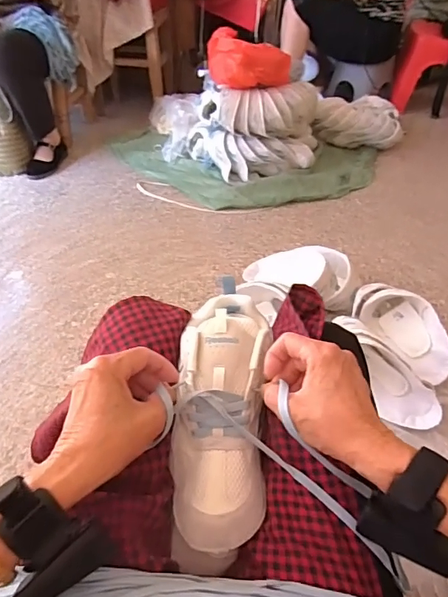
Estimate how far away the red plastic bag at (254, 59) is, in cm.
137.1
